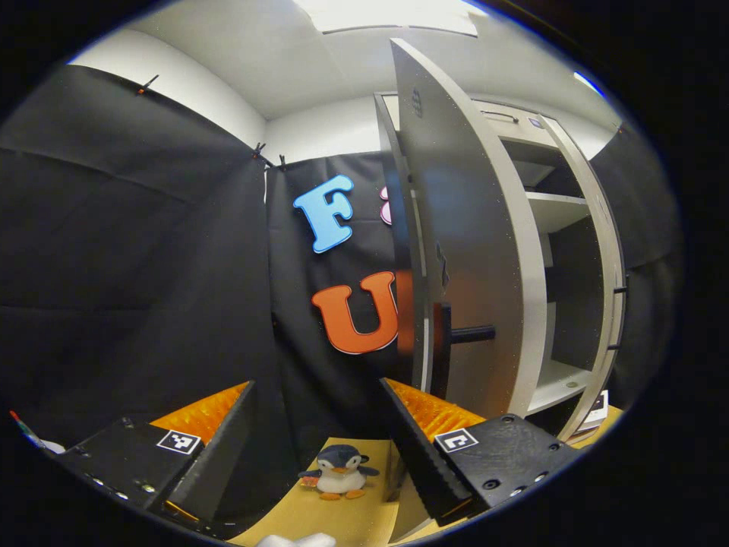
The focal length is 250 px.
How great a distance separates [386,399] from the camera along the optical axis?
0.435 ft

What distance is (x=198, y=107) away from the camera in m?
0.80

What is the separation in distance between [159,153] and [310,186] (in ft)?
2.22

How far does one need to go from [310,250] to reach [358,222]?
234 mm

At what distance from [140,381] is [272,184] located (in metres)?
1.04

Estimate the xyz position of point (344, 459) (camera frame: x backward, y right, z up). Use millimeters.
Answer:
(-381, -15, -456)

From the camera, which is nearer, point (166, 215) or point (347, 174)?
point (166, 215)

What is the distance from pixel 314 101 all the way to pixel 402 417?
2.18m

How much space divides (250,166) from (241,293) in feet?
2.04

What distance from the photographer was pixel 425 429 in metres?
0.09

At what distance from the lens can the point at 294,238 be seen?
97.2 cm

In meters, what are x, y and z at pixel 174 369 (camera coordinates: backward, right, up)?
(-0.440, -0.480, -0.292)

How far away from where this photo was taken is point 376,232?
3.112 ft

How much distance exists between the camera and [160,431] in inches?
1.98

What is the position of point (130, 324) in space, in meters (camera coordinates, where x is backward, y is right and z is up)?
(-0.352, -0.527, -0.138)

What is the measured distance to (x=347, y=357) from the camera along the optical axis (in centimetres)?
91.2

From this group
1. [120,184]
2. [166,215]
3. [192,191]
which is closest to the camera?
[120,184]

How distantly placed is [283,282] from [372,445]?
2.831 ft

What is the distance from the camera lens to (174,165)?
475 mm

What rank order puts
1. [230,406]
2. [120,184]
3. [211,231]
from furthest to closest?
1. [211,231]
2. [120,184]
3. [230,406]

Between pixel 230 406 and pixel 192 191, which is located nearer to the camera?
pixel 230 406

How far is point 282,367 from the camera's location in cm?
89.0

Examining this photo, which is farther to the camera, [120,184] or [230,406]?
[120,184]
